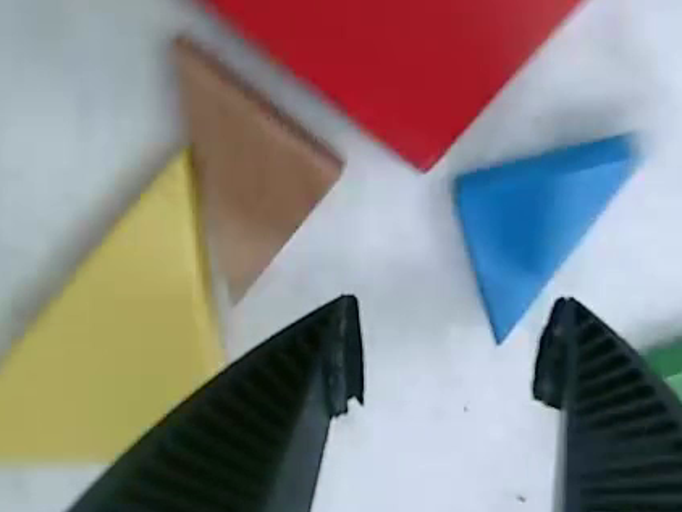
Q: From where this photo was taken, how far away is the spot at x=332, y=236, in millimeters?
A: 147 mm
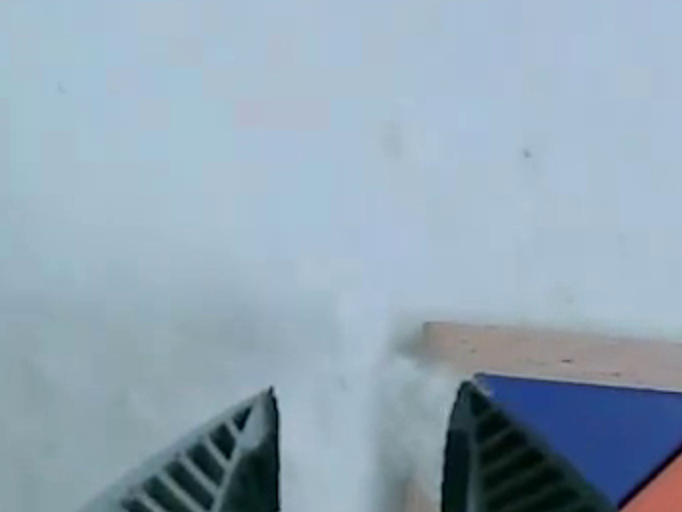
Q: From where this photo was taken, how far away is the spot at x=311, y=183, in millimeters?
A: 172 mm
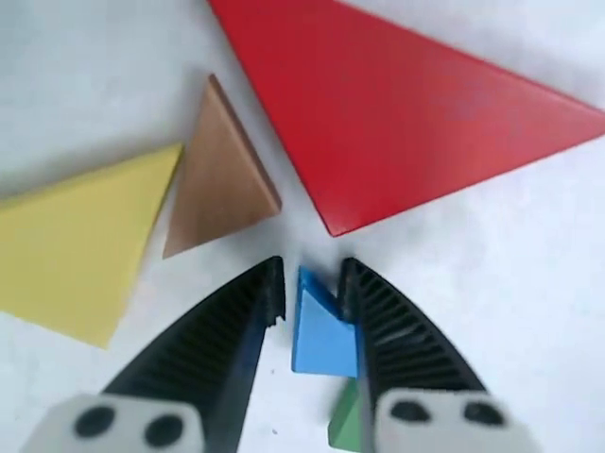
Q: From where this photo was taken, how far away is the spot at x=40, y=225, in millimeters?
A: 116 mm
